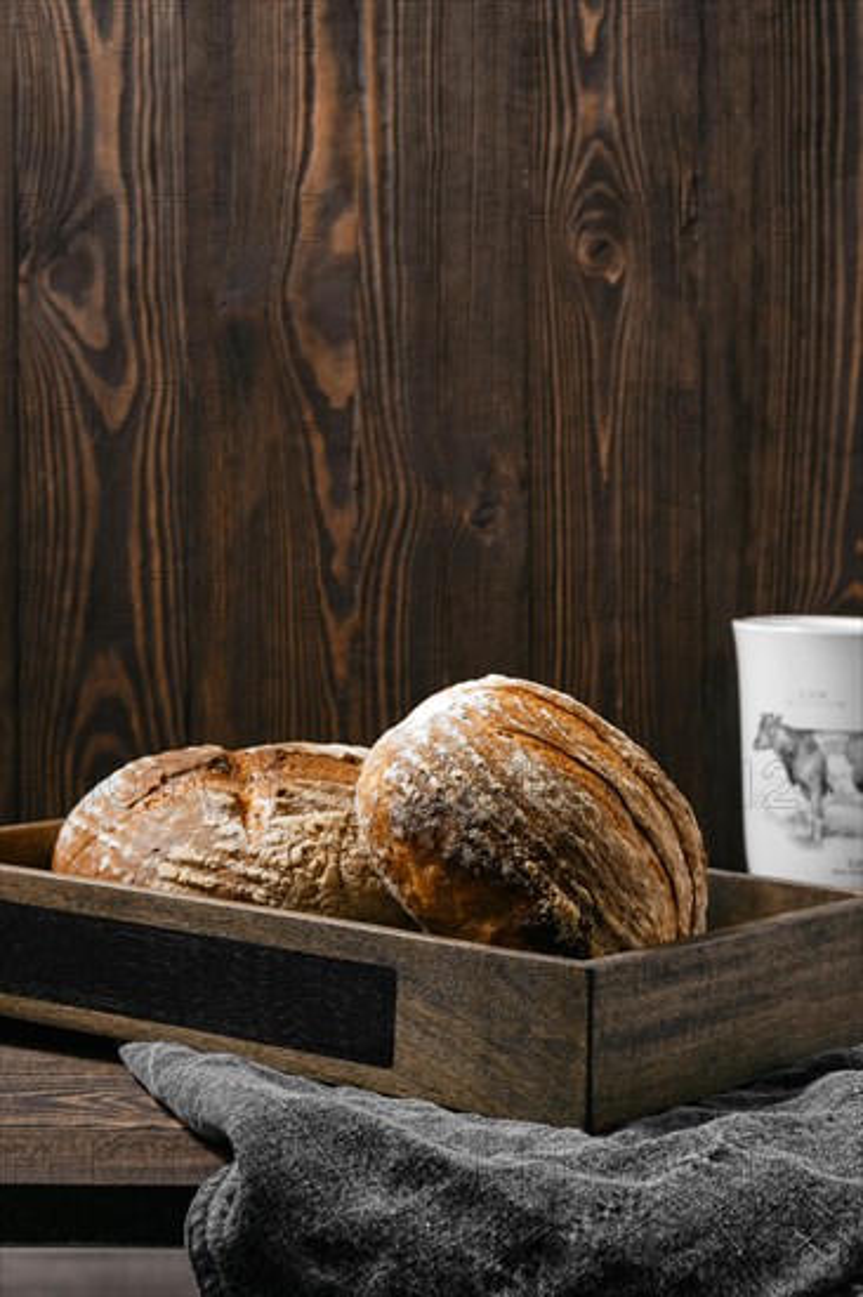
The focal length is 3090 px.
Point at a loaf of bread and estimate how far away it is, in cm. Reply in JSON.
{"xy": [232, 828], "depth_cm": 184.4}
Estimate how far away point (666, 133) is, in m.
2.398
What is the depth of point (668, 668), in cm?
241.7
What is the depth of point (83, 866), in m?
1.900
